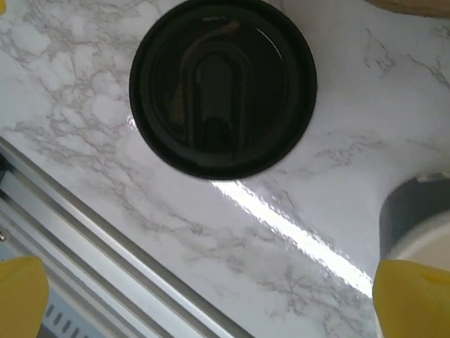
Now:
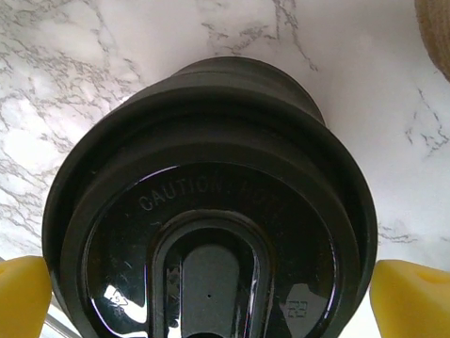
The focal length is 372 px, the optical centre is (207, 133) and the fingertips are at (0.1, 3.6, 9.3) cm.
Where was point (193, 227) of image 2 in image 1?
[206, 50]
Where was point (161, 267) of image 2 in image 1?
[193, 79]
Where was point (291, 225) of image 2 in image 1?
[259, 51]
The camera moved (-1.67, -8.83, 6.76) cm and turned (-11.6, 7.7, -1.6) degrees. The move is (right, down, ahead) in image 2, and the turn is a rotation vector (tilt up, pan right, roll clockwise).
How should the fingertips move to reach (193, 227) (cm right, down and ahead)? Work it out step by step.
In image 1: (206, 50)
Lens distortion: small
Corrected for the turn = (206, 50) rotated by (11.6, -7.7, 1.6) degrees = (157, -36)
Disparity in y = -36 - 227 = -263 px
Pixels from centre = -36 - 133 = -169 px
Depth = (focal length * move down - pixels from centre * move ahead) / disparity = (372 * (-8.83) - (-169) * 6.76) / (-263) = (-3284.76 - (-1142.44)) / (-263) = -2142.32 / (-263) = 8.1 cm
Right of the camera = (x - centre x) * depth / focal length = (193 - 207) * 8.1 / 372 = -0.3 cm
Down from the camera = (y - centre y) * depth / focal length = (227 - 133) * 8.1 / 372 = 2.0 cm
Offset = (right, down, depth) - fingertips = (-0.3, 2.0, 8.1) - (0.1, 3.6, 9.3) = (-0.4, -1.6, -1.2) cm
Between the fingers? no
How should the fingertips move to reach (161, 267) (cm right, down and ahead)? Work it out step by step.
In image 1: (193, 79)
Lens distortion: small
Corrected for the turn = (193, 79) rotated by (11.6, -7.7, 1.6) degrees = (143, -4)
Disparity in y = -4 - 267 = -271 px
Pixels from centre = -4 - 133 = -137 px
Depth = (focal length * move down - pixels from centre * move ahead) / disparity = (372 * (-8.83) - (-137) * 6.76) / (-271) = (-3284.76 - (-926.12)) / (-271) = -2358.64 / (-271) = 8.7 cm
Right of the camera = (x - centre x) * depth / focal length = (161 - 207) * 8.7 / 372 = -1.1 cm
Down from the camera = (y - centre y) * depth / focal length = (267 - 133) * 8.7 / 372 = 3.1 cm
Offset = (right, down, depth) - fingertips = (-1.1, 3.1, 8.7) - (0.1, 3.6, 9.3) = (-1.2, -0.5, -0.6) cm
Between the fingers? yes
